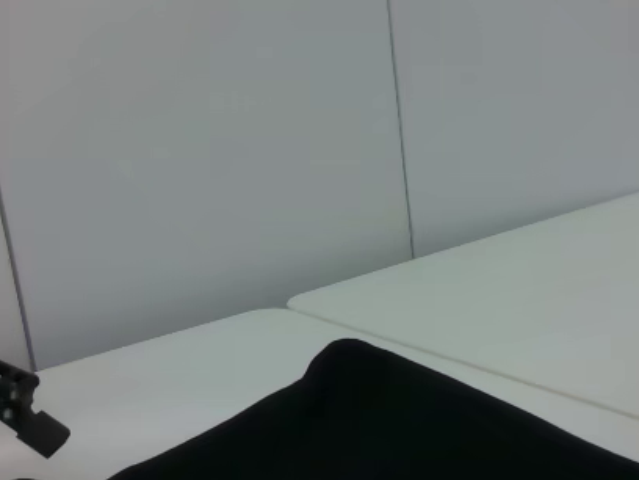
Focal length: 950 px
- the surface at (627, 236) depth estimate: 94 cm
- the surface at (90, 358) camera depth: 77 cm
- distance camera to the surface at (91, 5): 78 cm
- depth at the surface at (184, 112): 84 cm
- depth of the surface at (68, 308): 82 cm
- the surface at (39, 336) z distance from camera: 81 cm
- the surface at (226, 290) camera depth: 89 cm
